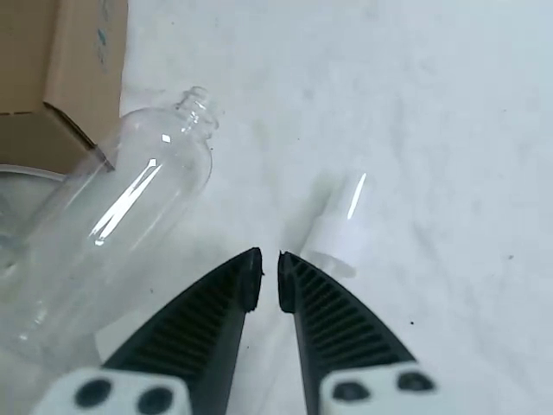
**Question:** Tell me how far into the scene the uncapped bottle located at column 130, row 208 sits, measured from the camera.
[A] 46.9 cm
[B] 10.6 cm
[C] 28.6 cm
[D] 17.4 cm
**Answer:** D

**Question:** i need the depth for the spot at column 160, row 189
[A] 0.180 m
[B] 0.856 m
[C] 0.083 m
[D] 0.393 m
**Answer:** A

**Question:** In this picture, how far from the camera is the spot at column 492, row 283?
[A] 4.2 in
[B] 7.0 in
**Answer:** B

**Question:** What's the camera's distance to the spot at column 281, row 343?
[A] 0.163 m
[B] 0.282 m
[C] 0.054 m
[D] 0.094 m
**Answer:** A

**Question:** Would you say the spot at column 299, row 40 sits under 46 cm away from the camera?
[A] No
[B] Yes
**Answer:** B

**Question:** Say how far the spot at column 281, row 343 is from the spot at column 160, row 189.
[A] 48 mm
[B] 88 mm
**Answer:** B

